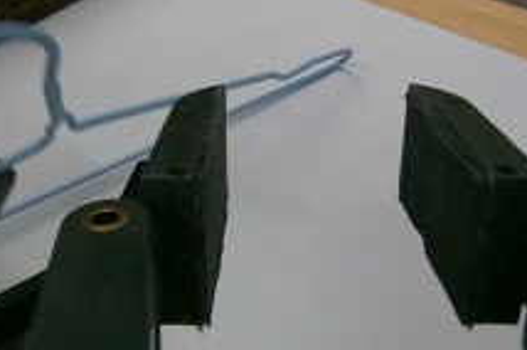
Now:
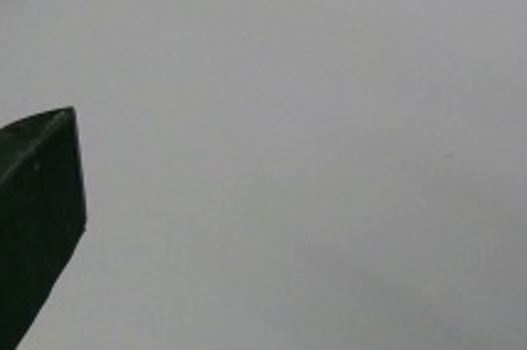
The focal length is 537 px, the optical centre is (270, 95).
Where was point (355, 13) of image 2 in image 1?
[369, 148]
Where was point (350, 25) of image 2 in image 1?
[363, 165]
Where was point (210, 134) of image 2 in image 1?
hidden
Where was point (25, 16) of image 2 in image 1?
[13, 125]
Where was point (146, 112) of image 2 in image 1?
hidden
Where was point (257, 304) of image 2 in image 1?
out of view
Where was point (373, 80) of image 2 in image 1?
[386, 244]
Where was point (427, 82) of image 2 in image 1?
hidden
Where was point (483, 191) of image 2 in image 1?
out of view
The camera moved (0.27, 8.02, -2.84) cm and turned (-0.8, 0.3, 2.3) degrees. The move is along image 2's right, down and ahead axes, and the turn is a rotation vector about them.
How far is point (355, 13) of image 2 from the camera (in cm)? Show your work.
Match in image 1: (369, 148)
Lens distortion: small
Without the rotation = (369, 148) rotated by (0.8, -0.3, -2.3) degrees = (368, 136)
Parallax in y = 136 - 13 = 123 px
Pixels from centre = 136 - 95 = 41 px
Depth = (focal length × move down - pixels from centre × move ahead) / parallax = (537 × 8.02 - 41 × (-2.84)) / 123 = (4306.74 - (-116.44)) / 123 = 4423.18 / 123 = 36.0 cm
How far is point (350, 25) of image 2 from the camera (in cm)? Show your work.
Match in image 1: (363, 165)
Lens distortion: small
Without the rotation = (363, 165) rotated by (0.8, -0.3, -2.3) degrees = (363, 154)
Parallax in y = 154 - 25 = 129 px
Pixels from centre = 154 - 95 = 59 px
Depth = (focal length × move down - pixels from centre × move ahead) / parallax = (537 × 8.02 - 59 × (-2.84)) / 129 = (4306.74 - (-167.56)) / 129 = 4474.3 / 129 = 34.7 cm
